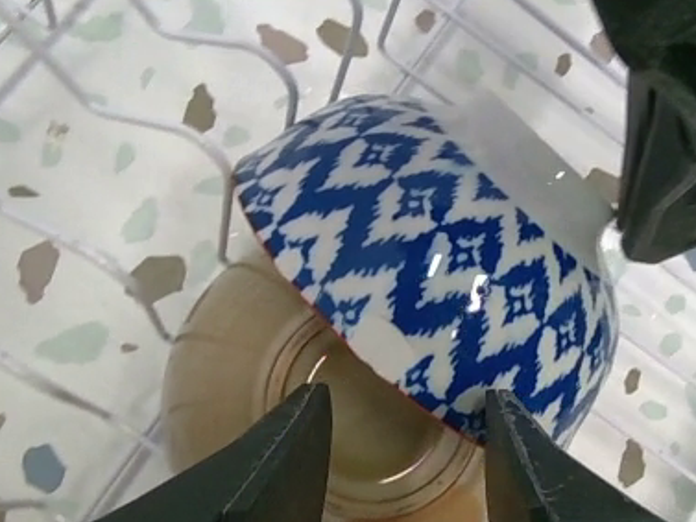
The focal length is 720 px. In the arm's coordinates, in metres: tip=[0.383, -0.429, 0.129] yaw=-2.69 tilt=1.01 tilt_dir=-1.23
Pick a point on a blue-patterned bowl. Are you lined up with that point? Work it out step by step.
Blue-patterned bowl: pixel (434, 261)
Going straight down, the gripper lands at: (406, 402)
Gap right in the image ≈ 0.004 m
Gap up in the image ≈ 0.029 m
Image right, in the arm's axes = (cos(yaw), sin(yaw)) = (cos(-2.69), sin(-2.69)) = (-0.900, -0.436)
Image up, in the arm's axes = (-sin(yaw), cos(yaw)) = (0.436, -0.900)
Move = gap right · image right + gap up · image up = 0.004 · (-0.900, -0.436) + 0.029 · (0.436, -0.900) = (0.009, -0.028) m
New position = tip + move = (0.383, -0.429) + (0.009, -0.028) = (0.392, -0.457) m
Distance to move = √(0.009² + (-0.028)²) = 0.029 m
Lined up (within 0.02 m)? 0.029 ≥ 0.02, so no
